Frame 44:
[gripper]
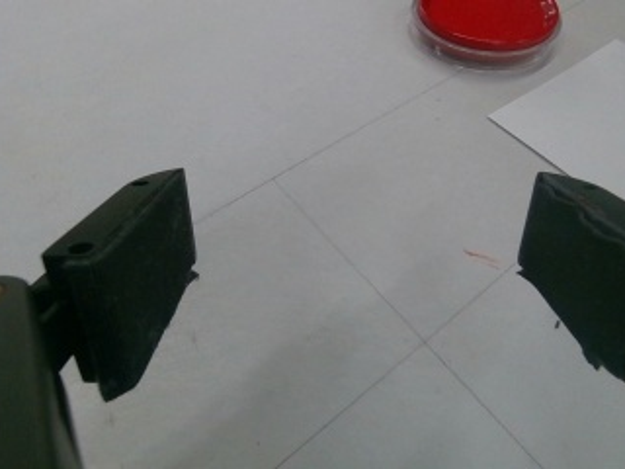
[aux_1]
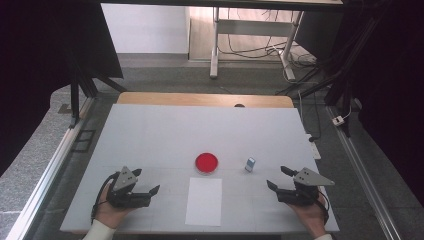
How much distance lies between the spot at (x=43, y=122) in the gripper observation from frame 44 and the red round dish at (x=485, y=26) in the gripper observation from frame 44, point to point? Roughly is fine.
229 mm

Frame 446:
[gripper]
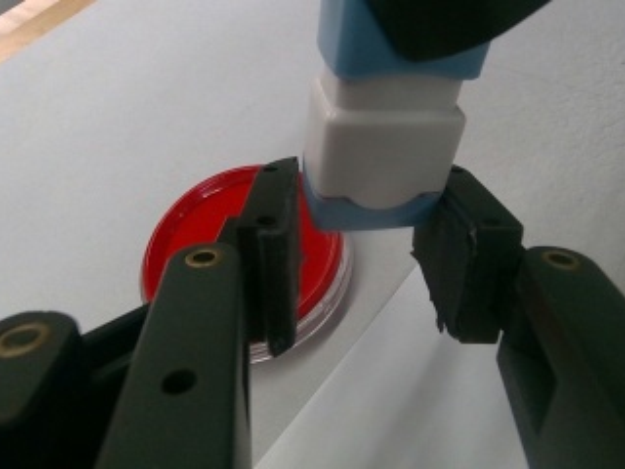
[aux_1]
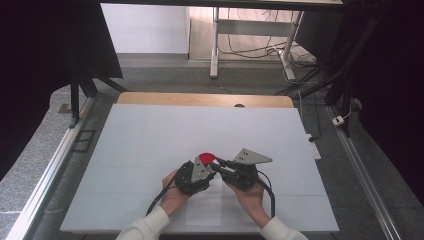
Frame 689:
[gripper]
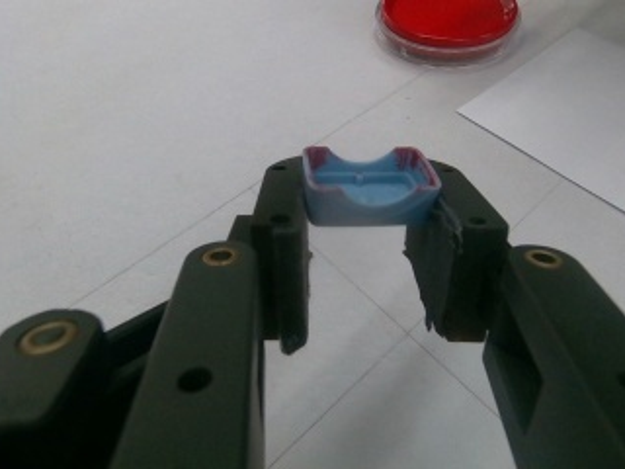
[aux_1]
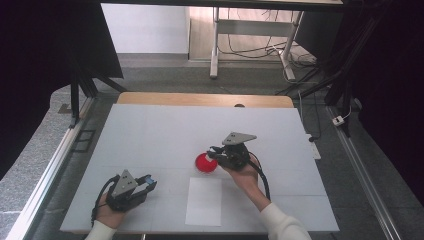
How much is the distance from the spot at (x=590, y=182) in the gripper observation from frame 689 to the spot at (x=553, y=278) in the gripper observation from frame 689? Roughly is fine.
132 mm

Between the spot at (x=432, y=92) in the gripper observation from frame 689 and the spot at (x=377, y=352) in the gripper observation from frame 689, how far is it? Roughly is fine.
140 mm

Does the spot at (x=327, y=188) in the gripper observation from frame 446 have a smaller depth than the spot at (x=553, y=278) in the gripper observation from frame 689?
no

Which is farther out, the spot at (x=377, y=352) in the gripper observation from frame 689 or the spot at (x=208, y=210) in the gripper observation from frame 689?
the spot at (x=208, y=210) in the gripper observation from frame 689

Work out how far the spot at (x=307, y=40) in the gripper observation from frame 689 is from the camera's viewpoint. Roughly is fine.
252 mm

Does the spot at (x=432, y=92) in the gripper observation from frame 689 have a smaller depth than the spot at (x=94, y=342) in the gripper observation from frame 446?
no

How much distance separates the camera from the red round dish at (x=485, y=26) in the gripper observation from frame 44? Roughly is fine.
219 mm

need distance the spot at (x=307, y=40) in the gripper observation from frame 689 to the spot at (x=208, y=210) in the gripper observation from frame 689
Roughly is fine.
133 mm

